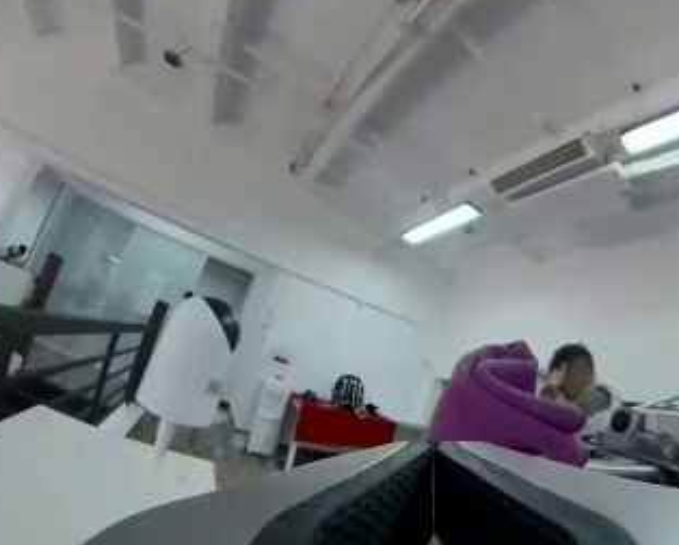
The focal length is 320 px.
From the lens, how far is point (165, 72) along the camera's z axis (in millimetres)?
3874

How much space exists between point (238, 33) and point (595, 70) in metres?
3.21

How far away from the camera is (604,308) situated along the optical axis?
2607 millimetres

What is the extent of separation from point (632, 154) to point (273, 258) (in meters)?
4.04

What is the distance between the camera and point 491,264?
14.380 ft

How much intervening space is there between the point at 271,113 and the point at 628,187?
383.2cm

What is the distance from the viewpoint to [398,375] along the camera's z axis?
182.44 inches

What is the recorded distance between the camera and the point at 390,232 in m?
5.01

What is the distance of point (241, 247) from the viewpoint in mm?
4299

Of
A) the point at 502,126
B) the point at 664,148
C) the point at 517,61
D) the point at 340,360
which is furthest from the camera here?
the point at 340,360

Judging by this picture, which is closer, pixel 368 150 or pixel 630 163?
pixel 630 163

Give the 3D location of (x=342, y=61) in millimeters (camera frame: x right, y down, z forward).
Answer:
(-54, -1980, 2849)

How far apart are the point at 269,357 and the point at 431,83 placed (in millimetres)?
3501

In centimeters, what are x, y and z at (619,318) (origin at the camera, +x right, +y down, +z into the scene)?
(268.7, 45.6, 241.4)

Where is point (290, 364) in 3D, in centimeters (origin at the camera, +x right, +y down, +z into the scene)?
(-63.6, 114.7, 413.9)

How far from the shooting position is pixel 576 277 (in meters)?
3.04

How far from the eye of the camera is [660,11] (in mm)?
1066

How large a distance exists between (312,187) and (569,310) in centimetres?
377.3

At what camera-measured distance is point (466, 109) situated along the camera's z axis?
2.63 metres

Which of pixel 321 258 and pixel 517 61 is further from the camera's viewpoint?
pixel 321 258

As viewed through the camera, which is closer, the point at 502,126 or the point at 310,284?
the point at 502,126

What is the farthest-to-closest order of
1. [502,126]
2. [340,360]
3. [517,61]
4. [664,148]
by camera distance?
[340,360]
[502,126]
[517,61]
[664,148]

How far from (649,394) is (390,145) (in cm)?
365.7
